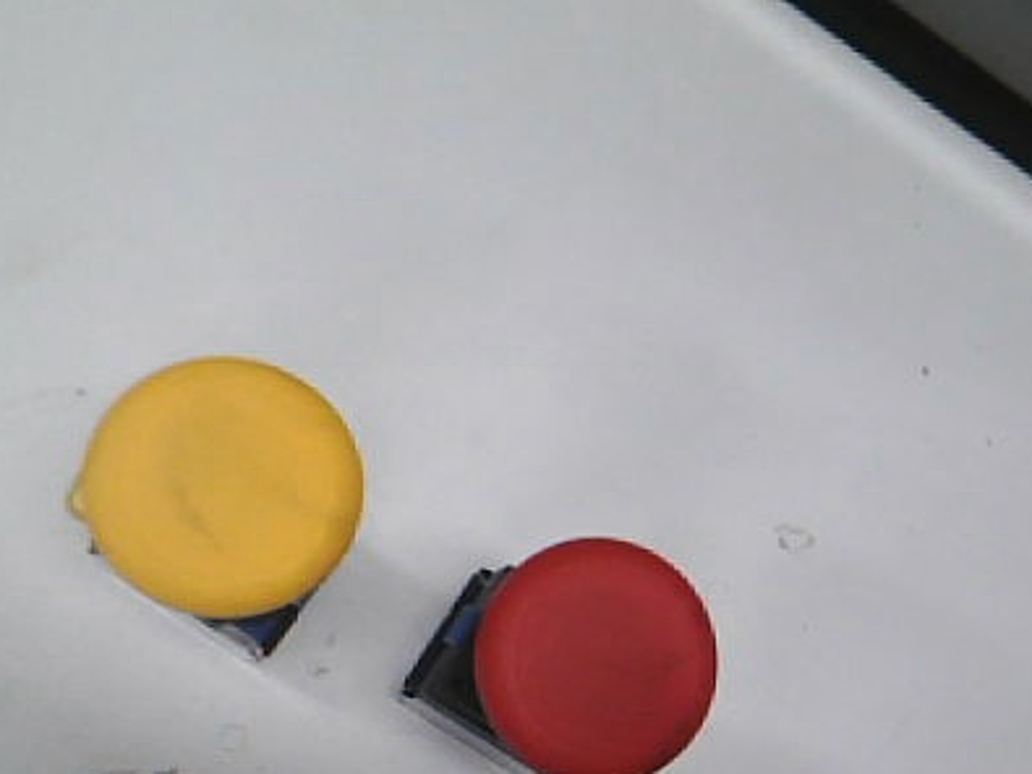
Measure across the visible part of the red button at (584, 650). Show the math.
True span ≈ 3.8 cm
Edges: (519, 761), (645, 550)
Apparent span = √((645 − 519)² + (761 − 550)²) = 246 px
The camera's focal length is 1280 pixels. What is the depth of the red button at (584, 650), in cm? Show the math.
Depth = focal length × true span ÷ apparent span = 1280 × 3.8 ÷ 246 = 19.8 cm
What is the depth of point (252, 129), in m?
0.268
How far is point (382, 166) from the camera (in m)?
0.275
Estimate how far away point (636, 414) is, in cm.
28.4
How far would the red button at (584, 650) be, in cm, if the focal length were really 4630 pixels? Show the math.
Depth = focal length × true span ÷ apparent span = 4630 × 3.8 ÷ 246 = 71.5 cm
